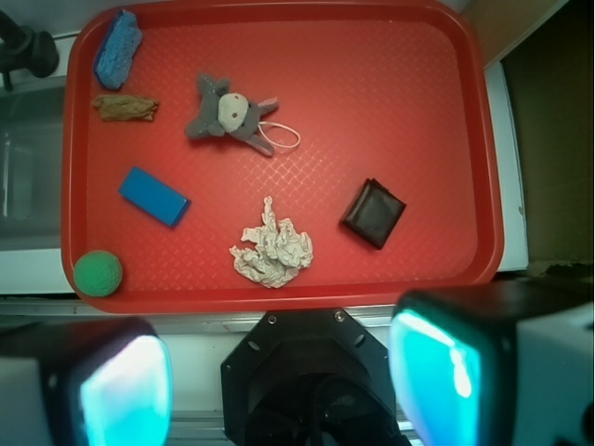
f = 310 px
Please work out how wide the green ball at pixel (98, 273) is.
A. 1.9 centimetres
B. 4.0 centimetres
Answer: B.
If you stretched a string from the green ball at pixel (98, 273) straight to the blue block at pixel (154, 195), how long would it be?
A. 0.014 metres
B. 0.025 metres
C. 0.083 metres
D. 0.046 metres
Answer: C.
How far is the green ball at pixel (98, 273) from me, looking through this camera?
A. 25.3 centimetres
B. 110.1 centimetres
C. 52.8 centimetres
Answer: A.
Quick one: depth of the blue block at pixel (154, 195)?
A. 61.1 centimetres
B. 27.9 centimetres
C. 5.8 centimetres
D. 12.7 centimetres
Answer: B.
